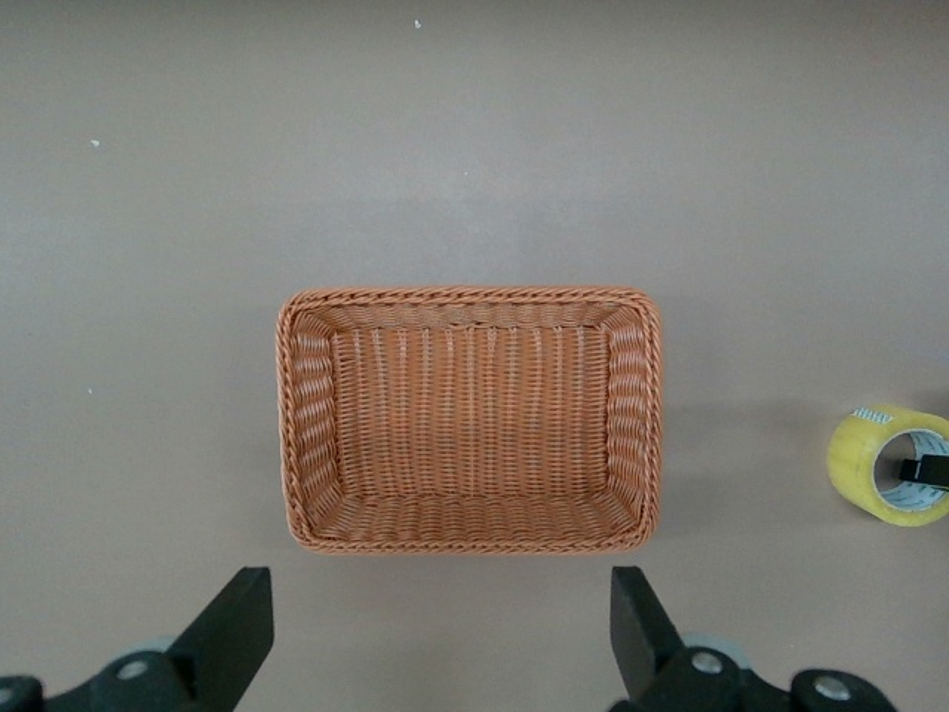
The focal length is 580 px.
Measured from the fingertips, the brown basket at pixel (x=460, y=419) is 16.2 inches away.
